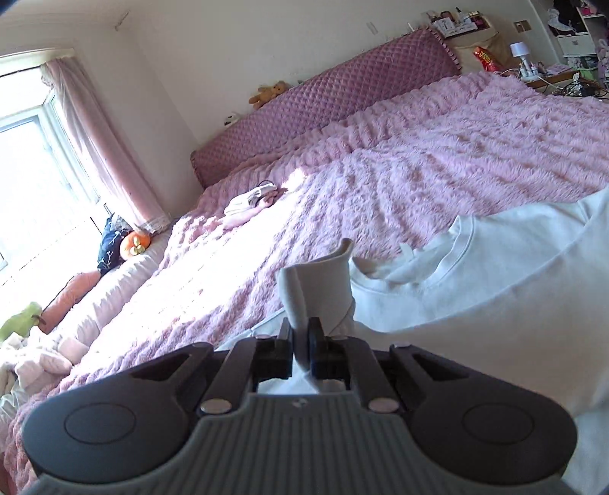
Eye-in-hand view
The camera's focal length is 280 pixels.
- So how far away from us is the quilted purple headboard at (343,95) in this picture? No need to be exact.
- about 159 centimeters
- For this image, determine the depth of the collar at (453,248). No need to be exact.
- about 31 centimeters
- What depth would a depth sensor at the camera report for point (371,291)? No need to be exact.
- about 34 centimeters
